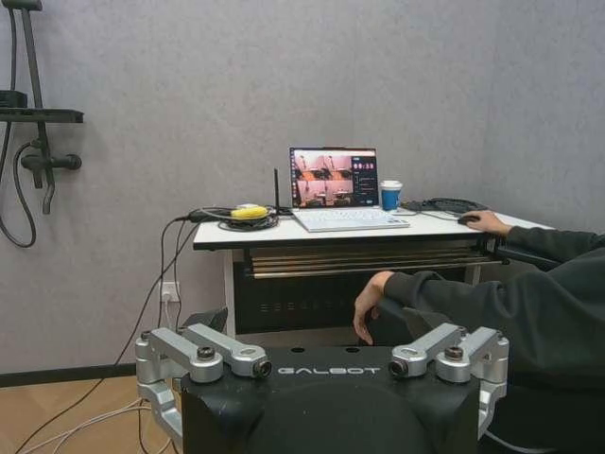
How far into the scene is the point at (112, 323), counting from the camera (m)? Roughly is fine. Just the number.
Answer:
1.6
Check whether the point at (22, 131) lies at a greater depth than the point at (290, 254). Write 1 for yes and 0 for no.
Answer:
1
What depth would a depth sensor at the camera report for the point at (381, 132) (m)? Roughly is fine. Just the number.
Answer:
1.6
